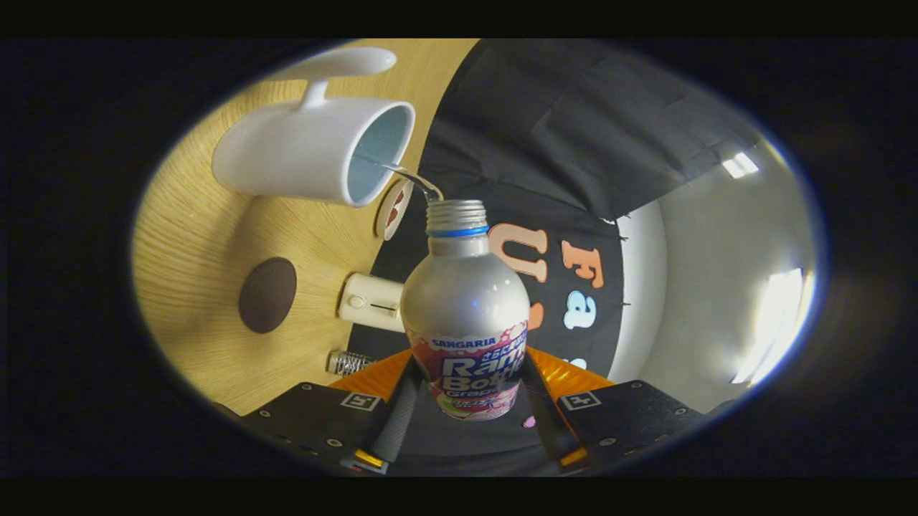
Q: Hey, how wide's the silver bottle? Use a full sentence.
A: The estimated width of the silver bottle is 5.7 centimeters.
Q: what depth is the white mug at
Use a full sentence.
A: The white mug has a depth from the camera of 6.4 centimeters.
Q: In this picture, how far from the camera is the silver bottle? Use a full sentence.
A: The silver bottle has a depth from the camera of 9.1 centimeters.
